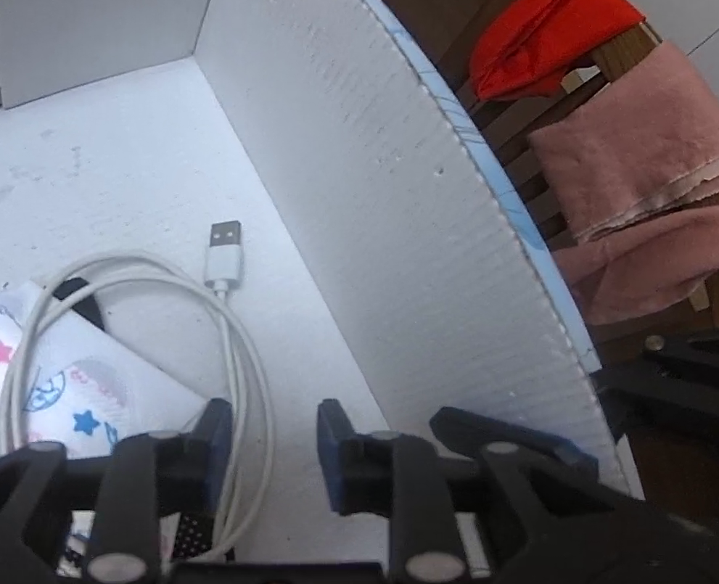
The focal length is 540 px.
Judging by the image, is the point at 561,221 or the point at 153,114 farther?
the point at 561,221

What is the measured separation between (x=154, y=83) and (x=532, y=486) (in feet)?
0.762

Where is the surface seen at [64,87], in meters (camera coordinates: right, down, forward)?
(-0.131, -0.094, 0.206)

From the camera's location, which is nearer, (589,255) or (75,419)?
(75,419)

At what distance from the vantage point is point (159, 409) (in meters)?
0.173

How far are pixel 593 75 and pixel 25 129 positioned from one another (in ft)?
1.828

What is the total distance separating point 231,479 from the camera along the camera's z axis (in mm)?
183

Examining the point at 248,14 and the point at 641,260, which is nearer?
the point at 248,14

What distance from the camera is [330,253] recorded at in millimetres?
215

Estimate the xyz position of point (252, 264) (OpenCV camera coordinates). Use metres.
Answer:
(-0.045, -0.012, 0.223)

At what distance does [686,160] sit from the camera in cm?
45.8

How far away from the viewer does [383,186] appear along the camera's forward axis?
17.6 centimetres

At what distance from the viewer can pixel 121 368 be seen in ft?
0.564

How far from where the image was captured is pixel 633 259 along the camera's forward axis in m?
0.524

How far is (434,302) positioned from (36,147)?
0.176 meters

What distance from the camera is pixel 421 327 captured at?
187mm

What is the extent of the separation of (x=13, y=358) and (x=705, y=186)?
570mm

